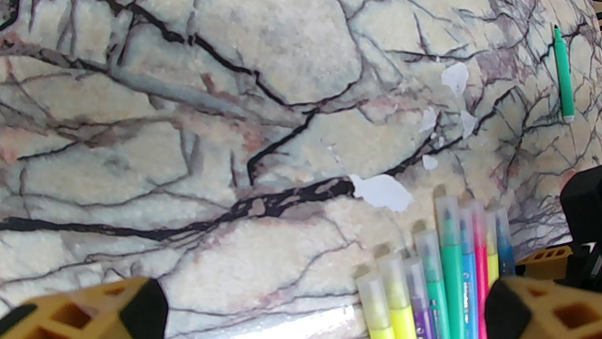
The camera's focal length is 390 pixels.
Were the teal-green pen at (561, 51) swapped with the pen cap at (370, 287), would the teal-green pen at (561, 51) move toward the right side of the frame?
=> No.
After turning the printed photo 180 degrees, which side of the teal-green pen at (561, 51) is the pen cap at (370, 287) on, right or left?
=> Right.
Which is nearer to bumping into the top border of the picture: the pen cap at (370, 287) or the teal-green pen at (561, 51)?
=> The teal-green pen.
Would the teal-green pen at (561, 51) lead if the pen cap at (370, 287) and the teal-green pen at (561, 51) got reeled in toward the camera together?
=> No.
